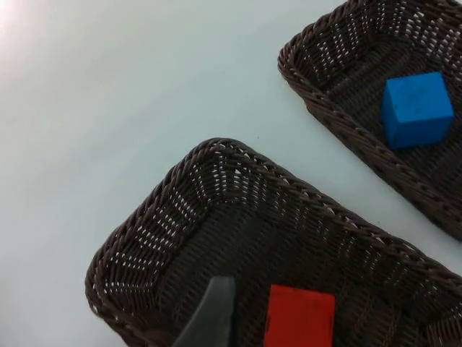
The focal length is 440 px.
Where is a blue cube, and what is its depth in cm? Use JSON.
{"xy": [416, 111], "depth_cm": 40.1}
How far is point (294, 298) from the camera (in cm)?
34.3
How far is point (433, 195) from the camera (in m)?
0.365
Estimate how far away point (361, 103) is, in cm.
47.4
